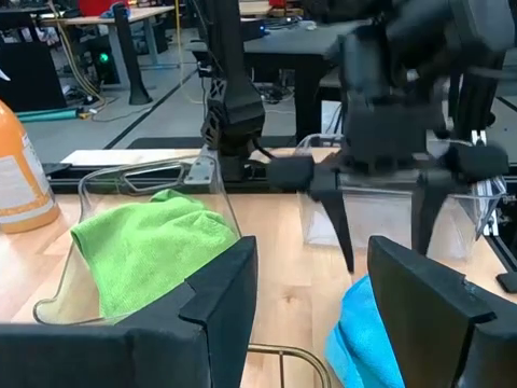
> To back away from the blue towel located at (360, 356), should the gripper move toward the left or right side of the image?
left
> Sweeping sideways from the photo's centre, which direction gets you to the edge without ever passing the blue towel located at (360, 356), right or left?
left
